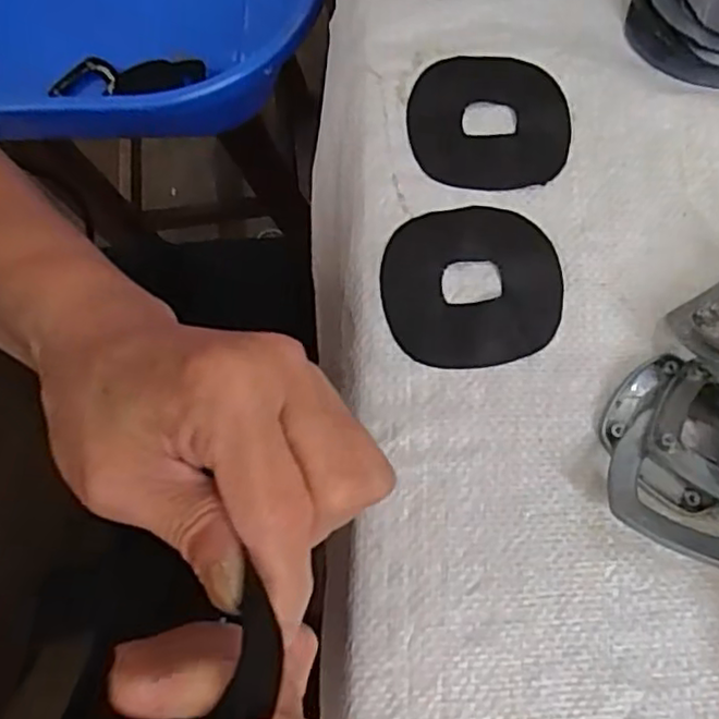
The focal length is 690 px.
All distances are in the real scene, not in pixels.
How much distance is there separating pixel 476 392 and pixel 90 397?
0.152 m

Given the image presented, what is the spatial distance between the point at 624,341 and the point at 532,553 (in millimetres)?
101

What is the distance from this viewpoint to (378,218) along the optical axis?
32.6 centimetres

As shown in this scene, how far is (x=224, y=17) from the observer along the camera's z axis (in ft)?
2.202

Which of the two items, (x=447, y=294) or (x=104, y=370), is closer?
(x=104, y=370)

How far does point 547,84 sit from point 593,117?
0.097 ft

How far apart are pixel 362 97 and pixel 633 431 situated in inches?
8.40

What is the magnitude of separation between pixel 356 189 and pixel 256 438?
0.597 ft

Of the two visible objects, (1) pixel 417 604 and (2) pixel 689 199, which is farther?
(2) pixel 689 199

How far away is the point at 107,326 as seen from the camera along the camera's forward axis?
8.97 inches

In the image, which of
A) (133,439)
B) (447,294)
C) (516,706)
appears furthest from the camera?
(447,294)

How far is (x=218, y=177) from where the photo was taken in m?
1.183

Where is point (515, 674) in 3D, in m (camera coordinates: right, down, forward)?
(0.062, 0.117, 0.272)

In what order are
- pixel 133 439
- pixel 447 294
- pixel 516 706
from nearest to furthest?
pixel 133 439 < pixel 516 706 < pixel 447 294

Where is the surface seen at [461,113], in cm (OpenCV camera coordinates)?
(5.3, -12.6, 33.3)

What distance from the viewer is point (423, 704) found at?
0.896 feet

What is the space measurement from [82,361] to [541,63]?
0.262 metres

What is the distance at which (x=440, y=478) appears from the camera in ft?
0.959

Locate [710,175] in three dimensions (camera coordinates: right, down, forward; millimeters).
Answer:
(178, -93, 314)

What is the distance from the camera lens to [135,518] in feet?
0.691

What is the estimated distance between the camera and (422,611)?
0.280 meters

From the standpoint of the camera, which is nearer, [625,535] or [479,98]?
[625,535]

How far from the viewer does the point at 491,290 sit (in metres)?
0.310
